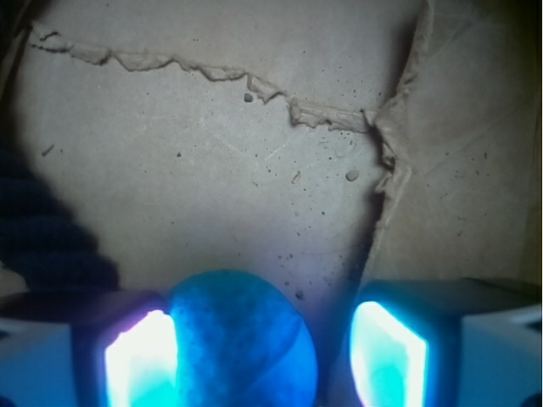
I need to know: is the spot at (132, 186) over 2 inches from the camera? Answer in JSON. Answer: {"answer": true}
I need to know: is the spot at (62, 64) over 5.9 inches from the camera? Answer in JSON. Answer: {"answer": false}
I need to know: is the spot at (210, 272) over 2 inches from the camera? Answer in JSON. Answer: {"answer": true}
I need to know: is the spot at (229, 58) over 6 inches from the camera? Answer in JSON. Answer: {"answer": false}
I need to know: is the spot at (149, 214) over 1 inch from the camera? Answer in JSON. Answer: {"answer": true}
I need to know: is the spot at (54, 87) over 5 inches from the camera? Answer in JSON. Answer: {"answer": false}
